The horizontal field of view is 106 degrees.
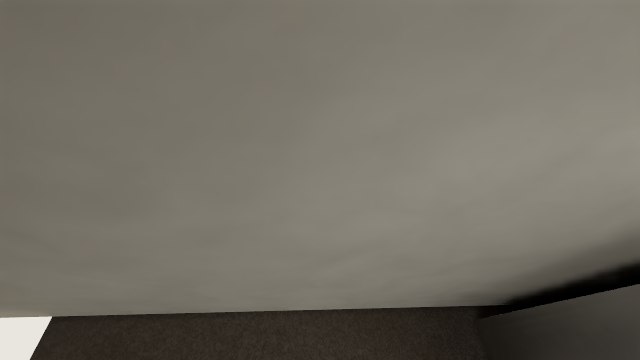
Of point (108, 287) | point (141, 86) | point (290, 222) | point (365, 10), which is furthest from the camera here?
point (108, 287)

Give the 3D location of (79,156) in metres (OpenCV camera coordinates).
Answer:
(-0.409, -0.040, 0.417)

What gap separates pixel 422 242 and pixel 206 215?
66.5 centimetres

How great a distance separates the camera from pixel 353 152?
17.48 inches

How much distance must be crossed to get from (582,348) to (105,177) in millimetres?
2075

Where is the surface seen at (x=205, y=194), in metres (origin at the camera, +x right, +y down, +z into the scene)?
(-0.246, 0.031, 0.526)

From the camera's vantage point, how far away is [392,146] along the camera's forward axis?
1.432 feet

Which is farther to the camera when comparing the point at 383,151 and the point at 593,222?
the point at 593,222

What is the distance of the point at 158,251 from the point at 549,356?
2.04 meters

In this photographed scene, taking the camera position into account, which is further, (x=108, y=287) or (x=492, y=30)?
(x=108, y=287)

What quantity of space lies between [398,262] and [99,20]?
102.4 cm

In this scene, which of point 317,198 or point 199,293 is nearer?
point 317,198

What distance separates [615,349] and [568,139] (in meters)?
1.40

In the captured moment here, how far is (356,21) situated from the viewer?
273mm

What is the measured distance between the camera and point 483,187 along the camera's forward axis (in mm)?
561

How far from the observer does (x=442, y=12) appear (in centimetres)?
27.0

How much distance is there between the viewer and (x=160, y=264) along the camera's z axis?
852mm

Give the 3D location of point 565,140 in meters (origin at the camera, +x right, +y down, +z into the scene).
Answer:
(0.449, -0.072, 0.447)

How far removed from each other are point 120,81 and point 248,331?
170.3 centimetres

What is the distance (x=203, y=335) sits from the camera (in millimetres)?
1534

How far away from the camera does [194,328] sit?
154.7cm

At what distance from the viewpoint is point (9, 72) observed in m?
0.30

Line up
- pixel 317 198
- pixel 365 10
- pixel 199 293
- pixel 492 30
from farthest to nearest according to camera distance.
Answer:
1. pixel 199 293
2. pixel 317 198
3. pixel 492 30
4. pixel 365 10
